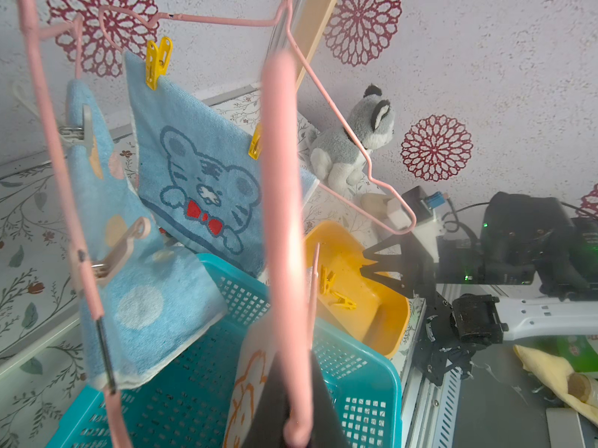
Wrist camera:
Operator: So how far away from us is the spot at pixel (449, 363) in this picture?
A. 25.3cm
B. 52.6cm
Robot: B
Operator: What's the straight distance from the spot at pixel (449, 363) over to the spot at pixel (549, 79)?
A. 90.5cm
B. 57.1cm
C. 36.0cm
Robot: B
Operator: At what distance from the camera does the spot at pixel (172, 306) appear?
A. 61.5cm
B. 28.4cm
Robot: B
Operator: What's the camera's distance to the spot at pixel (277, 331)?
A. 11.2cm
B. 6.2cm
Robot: B
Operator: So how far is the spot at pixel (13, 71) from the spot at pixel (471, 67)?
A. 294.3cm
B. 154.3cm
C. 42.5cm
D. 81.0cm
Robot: D
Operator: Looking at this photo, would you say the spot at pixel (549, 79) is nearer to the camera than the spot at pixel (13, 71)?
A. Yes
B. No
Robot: B
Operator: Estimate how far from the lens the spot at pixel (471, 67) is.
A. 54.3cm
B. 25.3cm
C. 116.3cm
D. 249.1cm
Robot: A
